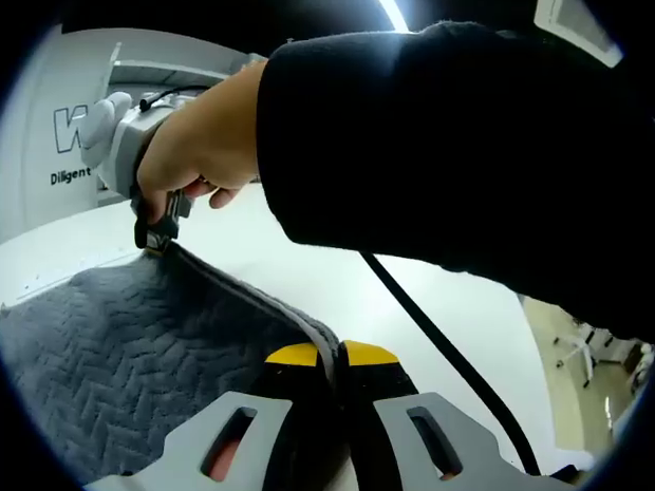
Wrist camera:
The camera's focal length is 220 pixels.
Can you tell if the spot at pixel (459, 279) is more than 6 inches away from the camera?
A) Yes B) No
A
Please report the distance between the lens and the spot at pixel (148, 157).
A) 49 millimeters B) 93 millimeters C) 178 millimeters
B
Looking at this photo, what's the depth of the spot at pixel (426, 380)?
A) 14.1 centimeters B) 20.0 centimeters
A
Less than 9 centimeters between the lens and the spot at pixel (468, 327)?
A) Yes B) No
B
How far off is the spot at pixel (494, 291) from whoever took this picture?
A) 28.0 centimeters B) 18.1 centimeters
A
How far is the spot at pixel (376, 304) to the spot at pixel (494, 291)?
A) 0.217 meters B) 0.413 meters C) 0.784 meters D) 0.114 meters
A
